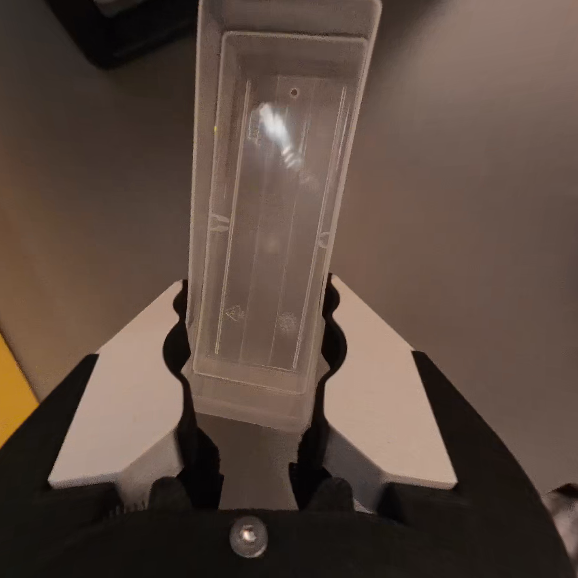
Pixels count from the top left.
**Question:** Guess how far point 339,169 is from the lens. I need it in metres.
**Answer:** 0.140 m

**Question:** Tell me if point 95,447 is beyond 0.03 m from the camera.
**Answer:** Yes

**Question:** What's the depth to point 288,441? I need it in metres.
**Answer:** 0.213 m

